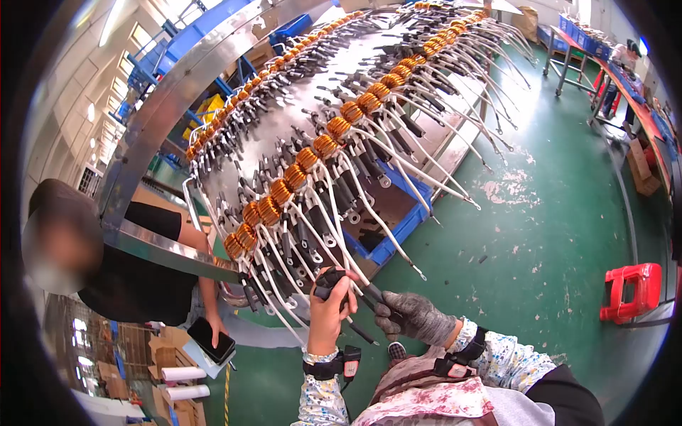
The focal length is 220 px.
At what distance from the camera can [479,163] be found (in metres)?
1.35

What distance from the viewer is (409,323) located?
304 millimetres

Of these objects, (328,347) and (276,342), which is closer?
(328,347)

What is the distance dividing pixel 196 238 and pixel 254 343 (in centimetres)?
66.3

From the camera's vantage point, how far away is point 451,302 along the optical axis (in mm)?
1099

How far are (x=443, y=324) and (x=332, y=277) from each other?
18.2 centimetres

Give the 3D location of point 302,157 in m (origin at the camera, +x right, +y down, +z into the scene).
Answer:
(-0.114, -0.123, 0.468)

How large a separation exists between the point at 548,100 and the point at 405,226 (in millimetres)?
2541

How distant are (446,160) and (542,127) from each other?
1344 mm

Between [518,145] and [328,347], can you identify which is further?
[518,145]

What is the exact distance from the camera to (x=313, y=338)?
0.955ft

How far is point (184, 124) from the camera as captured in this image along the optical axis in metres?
1.73

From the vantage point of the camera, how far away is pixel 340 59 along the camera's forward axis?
2.703ft

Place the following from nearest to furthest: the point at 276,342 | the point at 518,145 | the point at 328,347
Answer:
1. the point at 328,347
2. the point at 276,342
3. the point at 518,145

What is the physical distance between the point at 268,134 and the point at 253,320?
1.16m

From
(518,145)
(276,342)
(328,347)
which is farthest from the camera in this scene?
(518,145)

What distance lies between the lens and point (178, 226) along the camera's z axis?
426mm

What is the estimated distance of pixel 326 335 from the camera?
291 mm

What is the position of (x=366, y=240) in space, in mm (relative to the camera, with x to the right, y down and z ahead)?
(49, 105, 832)

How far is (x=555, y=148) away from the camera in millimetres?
1199

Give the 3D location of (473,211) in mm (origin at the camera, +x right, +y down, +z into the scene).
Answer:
(755, -11, 1227)

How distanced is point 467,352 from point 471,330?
36 mm
